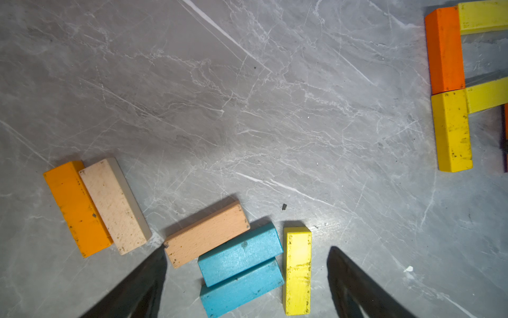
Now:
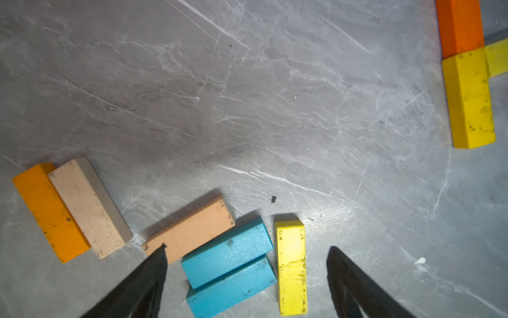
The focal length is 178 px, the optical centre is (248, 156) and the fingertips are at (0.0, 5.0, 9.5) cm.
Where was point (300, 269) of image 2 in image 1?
[305, 272]
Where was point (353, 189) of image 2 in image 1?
[354, 201]
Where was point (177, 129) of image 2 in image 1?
[202, 138]
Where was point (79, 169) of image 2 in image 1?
[109, 169]
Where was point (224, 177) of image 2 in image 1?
[241, 184]
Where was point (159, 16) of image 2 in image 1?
[193, 36]
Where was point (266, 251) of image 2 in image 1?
[276, 254]
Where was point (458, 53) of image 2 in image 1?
[445, 91]
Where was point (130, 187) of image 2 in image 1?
[154, 188]
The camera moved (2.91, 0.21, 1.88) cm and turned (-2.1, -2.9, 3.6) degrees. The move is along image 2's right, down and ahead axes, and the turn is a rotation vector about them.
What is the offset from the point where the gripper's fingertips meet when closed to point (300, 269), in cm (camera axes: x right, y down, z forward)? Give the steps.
Match in image 1: (305, 272)
Lens distortion: small
Without the rotation = (305, 272) rotated by (2.1, 2.9, -3.6) degrees = (321, 261)
Shift in x = 321 - 300 = 21 px
Pixels from centre = 321 - 248 = 73 px
Depth = (focal length · move right - pixels from centre · move ahead) / shift = (178 · 2.91 - 73 · 1.88) / 21 = (517.98 - 137.24) / 21 = 380.74 / 21 = 18.1 cm
Right of the camera ≈ 5.3 cm
Down from the camera ≈ 10.8 cm
From the fingertips = (right, down, depth) - fingertips = (5.3, 10.8, 18.1) - (0.0, 5.0, 9.5) = (5.3, 5.8, 8.6) cm
Between the fingers? no
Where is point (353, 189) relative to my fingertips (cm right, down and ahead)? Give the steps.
Match in image 1: (354, 201)
Lens distortion: small
Without the rotation = (354, 201) rotated by (2.1, 2.9, -3.6) degrees = (368, 188)
Shift in x = 368 - 353 = 15 px
Pixels from centre = 368 - 248 = 120 px
Depth = (focal length · move right - pixels from centre · move ahead) / shift = (178 · 2.91 - 120 · 1.88) / 15 = (517.98 - 225.6) / 15 = 292.38 / 15 = 19.5 cm
Right of the camera ≈ 11.6 cm
Down from the camera ≈ 3.4 cm
From the fingertips = (right, down, depth) - fingertips = (11.6, 3.4, 19.5) - (0.0, 5.0, 9.5) = (11.6, -1.6, 10.0) cm
Between the fingers? no
